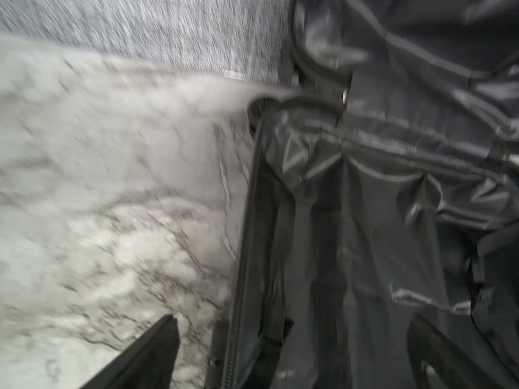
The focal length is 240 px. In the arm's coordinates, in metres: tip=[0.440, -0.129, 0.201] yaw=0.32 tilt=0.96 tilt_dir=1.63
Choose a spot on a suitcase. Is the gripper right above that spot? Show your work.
Suitcase: pixel (470, 316)
Spot straight below the gripper: (226, 317)
Gap right in the image ≈ 0.345 m
Gap up in the image ≈ -0.002 m
Image right, in the arm's axes = (cos(yaw), sin(yaw)) = (cos(0.32), sin(0.32)) = (0.949, 0.315)
Image up, in the arm's axes = (-sin(yaw), cos(yaw)) = (-0.315, 0.949)
Move = gap right · image right + gap up · image up = 0.345 · (0.949, 0.315) + (-0.002) · (-0.315, 0.949) = (0.328, 0.107) m
New position = tip + move = (0.440, -0.129) + (0.328, 0.107) = (0.768, -0.022) m
Distance to move = √(0.328² + 0.107²) = 0.345 m
Lined up (within 0.02 m)? 0.345 ≥ 0.02, so no
